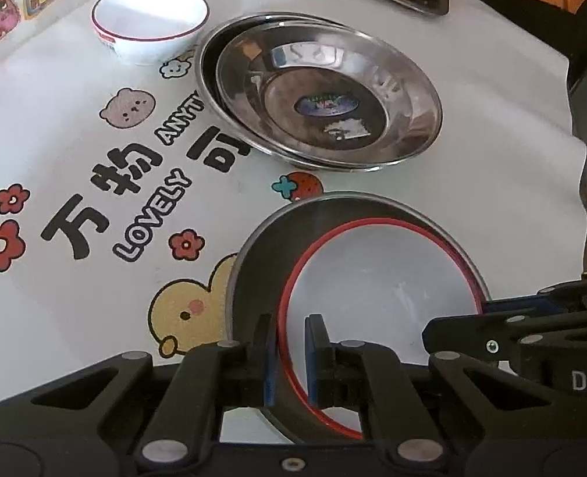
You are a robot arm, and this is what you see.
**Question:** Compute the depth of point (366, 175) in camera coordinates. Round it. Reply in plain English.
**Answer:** It's roughly 0.28 m from the lens.

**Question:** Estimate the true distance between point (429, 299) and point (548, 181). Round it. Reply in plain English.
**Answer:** That's roughly 0.24 m.

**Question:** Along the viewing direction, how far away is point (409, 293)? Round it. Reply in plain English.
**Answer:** Depth: 0.18 m.

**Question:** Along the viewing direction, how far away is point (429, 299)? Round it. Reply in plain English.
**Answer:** I'd estimate 0.18 m.

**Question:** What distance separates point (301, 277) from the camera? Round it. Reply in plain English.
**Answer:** 0.16 m, roughly.

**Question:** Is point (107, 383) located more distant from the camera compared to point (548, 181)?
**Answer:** No

